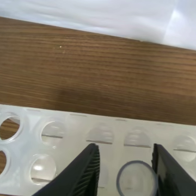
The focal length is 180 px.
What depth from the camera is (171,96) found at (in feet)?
0.729

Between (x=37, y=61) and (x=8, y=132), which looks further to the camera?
(x=37, y=61)

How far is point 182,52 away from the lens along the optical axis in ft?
0.821

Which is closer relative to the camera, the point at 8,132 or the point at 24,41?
the point at 8,132

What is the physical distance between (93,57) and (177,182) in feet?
0.734

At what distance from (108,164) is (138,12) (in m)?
0.200

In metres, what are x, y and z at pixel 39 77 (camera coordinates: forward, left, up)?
(0.257, 0.077, 0.028)

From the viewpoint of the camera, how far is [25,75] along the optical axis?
10.28 inches

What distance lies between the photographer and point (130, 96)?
22.9cm

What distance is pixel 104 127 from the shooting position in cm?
11.9

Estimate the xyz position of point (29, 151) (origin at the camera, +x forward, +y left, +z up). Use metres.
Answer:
(0.124, 0.044, -0.035)

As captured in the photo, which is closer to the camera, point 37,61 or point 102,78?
point 102,78

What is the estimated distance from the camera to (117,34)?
0.890ft

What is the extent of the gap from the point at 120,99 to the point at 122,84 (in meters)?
0.022

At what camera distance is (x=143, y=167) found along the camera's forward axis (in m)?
0.088

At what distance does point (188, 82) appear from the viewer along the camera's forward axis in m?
0.228

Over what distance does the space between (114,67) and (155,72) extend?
0.058 meters
